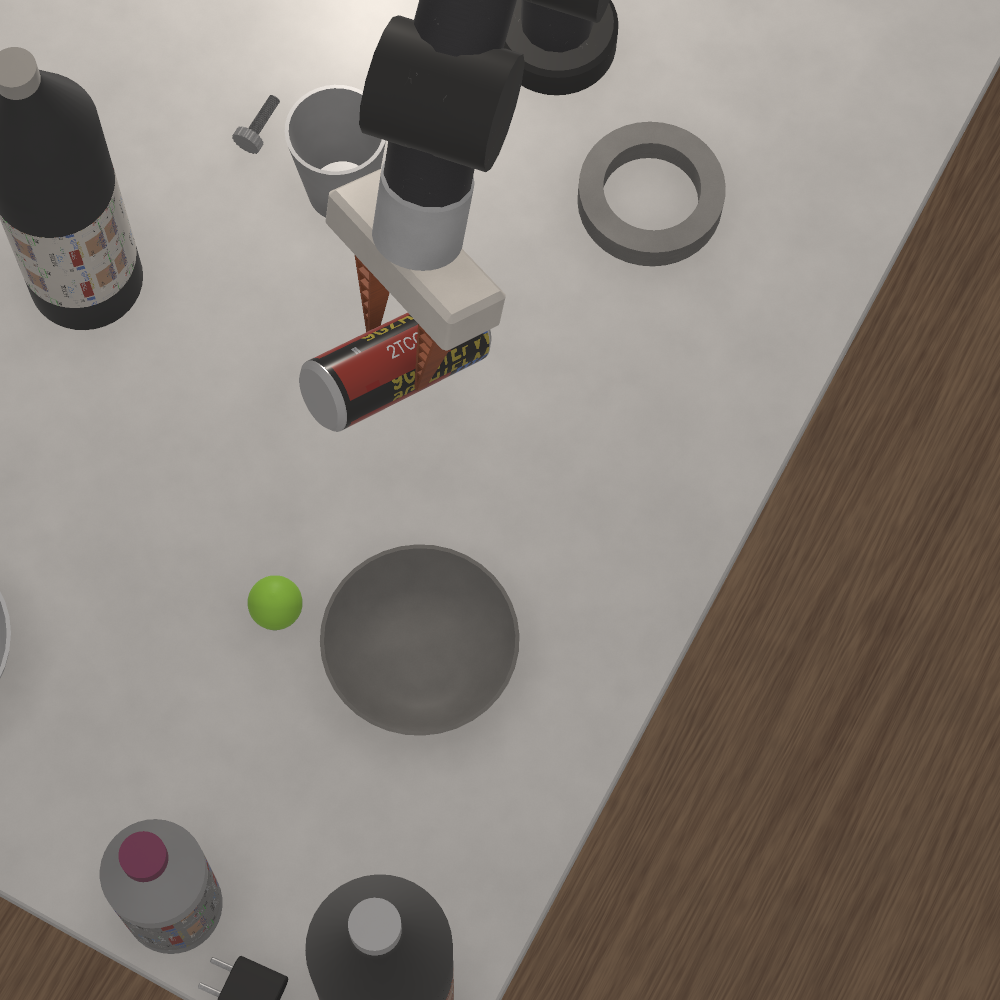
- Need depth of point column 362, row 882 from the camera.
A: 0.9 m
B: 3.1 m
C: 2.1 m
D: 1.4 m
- D
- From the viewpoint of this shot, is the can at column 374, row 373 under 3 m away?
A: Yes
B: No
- A
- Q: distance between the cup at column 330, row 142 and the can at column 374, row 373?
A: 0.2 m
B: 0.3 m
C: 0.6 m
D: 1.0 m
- B
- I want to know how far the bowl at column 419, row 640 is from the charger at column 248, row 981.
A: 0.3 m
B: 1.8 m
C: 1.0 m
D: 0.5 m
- A
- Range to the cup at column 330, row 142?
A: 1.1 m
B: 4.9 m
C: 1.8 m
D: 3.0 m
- C
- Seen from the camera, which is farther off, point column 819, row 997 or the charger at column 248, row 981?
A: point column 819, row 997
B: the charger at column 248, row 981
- A
